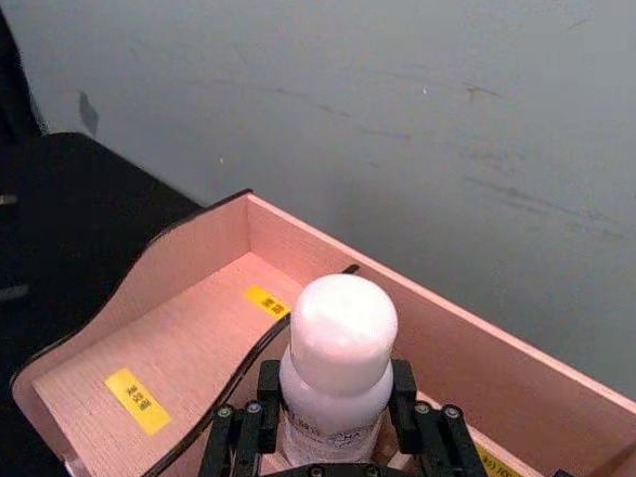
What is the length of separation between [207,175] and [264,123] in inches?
5.84

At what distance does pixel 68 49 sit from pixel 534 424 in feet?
2.400

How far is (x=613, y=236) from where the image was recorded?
252 mm

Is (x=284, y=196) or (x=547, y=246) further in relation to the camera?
(x=284, y=196)

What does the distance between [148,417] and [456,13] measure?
11.46 inches

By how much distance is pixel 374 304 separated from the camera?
13.3 cm

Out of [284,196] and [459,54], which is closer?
[459,54]

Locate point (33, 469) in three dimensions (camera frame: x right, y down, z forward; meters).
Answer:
(-0.196, 0.159, 0.288)

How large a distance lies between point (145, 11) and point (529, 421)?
50.6 cm

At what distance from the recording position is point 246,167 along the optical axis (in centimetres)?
46.6

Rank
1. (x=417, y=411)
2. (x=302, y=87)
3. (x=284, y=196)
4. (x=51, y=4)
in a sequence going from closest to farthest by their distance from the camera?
(x=417, y=411)
(x=302, y=87)
(x=284, y=196)
(x=51, y=4)

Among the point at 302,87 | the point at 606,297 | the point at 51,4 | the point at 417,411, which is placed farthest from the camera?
the point at 51,4

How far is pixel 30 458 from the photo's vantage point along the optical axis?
0.294 metres

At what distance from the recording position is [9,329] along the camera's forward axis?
1.265 ft

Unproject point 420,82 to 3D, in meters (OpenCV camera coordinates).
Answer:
(0.069, -0.104, 0.287)

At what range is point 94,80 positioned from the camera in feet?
2.015

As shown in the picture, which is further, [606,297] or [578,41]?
[606,297]

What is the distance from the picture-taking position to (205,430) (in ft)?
0.685

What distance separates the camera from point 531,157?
26.3 cm

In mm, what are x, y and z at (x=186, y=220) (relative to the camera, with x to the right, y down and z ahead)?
(-89, -12, 289)

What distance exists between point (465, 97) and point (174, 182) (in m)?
0.438

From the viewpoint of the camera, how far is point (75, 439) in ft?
0.726

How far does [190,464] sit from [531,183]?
10.04 inches
